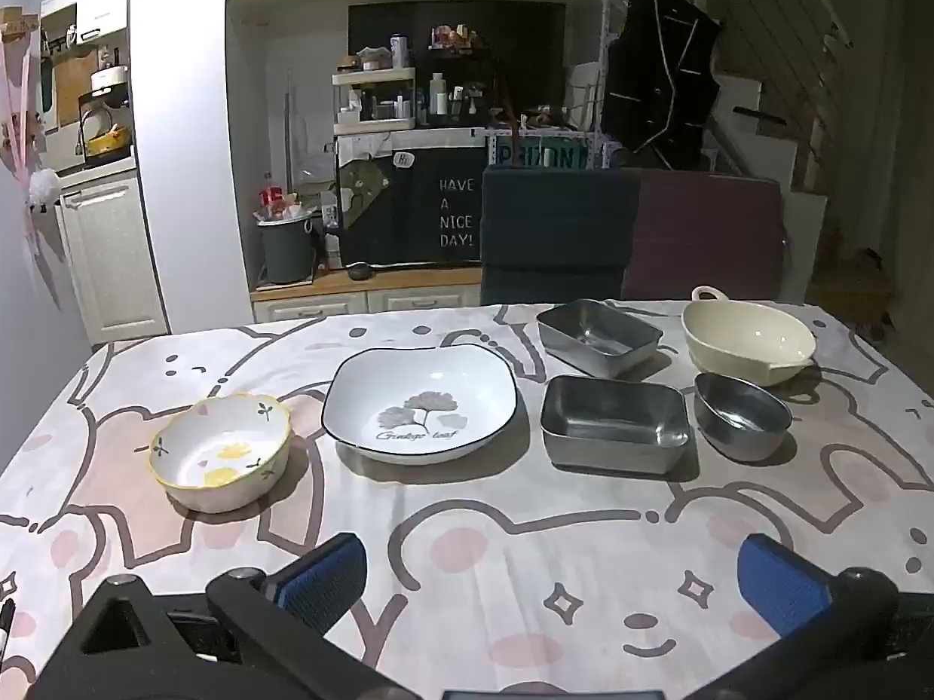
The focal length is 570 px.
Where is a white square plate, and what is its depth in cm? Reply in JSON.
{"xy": [418, 402], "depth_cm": 60.4}
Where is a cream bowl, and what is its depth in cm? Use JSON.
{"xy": [748, 338], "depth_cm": 74.1}
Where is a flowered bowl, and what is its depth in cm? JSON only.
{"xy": [220, 449], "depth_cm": 50.0}
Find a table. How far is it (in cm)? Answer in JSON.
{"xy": [176, 346], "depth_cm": 68.8}
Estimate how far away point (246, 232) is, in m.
2.006
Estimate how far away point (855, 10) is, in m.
1.974
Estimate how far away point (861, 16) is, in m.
2.032
